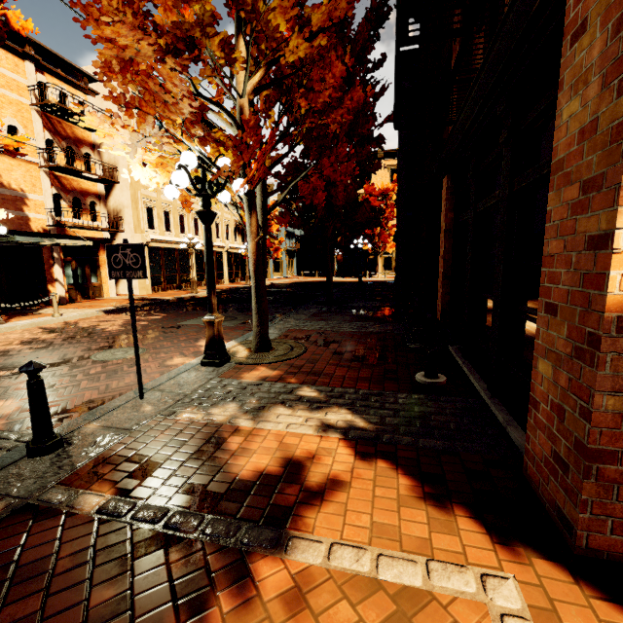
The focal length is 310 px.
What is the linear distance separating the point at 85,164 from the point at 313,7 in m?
18.5

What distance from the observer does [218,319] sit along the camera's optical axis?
532 centimetres

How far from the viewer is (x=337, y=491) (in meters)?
2.43

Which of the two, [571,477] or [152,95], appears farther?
[152,95]

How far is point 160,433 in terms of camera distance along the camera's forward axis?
3312 millimetres

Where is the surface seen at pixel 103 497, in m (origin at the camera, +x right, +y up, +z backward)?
(-1.58, -1.41, -2.36)

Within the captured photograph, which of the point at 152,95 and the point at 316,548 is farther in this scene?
the point at 152,95

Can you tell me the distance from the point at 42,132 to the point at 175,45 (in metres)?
16.4

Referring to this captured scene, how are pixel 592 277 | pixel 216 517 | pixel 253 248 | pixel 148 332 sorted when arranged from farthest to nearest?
pixel 148 332 > pixel 253 248 > pixel 216 517 > pixel 592 277

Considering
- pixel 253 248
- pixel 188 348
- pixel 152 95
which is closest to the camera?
pixel 152 95

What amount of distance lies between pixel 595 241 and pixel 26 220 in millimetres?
19429

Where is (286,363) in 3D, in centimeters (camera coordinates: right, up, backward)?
(-44, -93, -556)

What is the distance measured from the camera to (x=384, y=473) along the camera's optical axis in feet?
8.60

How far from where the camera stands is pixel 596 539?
5.96ft

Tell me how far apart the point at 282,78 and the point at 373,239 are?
32234mm

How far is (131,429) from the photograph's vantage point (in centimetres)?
334

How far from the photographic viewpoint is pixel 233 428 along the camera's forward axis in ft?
11.0

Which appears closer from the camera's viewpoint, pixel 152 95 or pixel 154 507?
pixel 154 507

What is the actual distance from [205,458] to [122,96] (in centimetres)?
396

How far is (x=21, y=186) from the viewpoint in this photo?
13.9m

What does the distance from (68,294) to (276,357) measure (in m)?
16.0

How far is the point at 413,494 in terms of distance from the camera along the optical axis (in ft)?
7.81

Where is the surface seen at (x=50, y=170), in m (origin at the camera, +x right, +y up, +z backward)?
(-12.63, 6.80, -15.05)
